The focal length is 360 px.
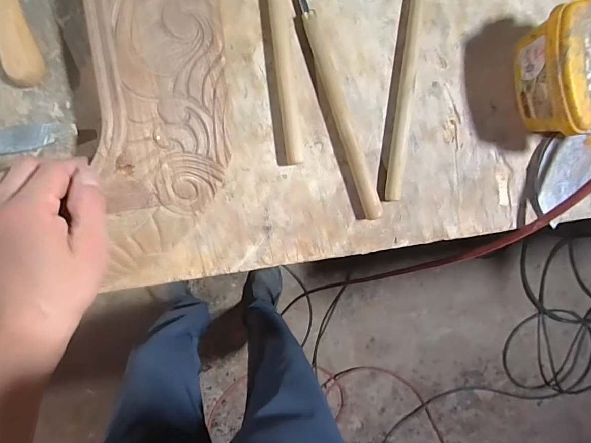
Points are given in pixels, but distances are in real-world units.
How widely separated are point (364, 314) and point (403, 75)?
3.590 feet

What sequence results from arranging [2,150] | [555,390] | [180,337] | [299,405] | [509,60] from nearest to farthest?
[2,150]
[509,60]
[299,405]
[180,337]
[555,390]

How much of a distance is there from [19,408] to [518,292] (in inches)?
62.51

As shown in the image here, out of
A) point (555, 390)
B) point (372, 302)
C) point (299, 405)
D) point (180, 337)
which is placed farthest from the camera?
point (555, 390)

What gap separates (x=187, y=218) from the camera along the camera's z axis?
30.9cm

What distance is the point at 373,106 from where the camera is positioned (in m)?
0.34

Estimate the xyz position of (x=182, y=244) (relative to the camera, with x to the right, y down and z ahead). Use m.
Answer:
(-0.103, 0.021, 0.327)

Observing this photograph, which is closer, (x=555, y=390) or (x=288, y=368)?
(x=288, y=368)

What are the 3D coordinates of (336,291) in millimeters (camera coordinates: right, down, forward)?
(141, 247, 1272)

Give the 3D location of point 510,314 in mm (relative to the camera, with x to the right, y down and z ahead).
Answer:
(839, 364, 1443)

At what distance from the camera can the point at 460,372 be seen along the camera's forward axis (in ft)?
4.67

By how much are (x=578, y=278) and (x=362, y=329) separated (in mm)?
897

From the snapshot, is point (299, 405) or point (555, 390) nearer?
point (299, 405)

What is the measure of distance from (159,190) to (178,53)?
109 millimetres

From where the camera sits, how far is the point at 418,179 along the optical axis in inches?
13.96

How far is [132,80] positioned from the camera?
0.884 feet

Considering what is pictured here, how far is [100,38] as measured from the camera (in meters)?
0.26

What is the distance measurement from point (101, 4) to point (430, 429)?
167.5 centimetres

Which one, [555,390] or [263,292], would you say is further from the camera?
[555,390]

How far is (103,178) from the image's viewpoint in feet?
0.89

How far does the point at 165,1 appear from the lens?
27.3 cm

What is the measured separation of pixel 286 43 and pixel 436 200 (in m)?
0.20

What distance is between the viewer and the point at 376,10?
13.09 inches
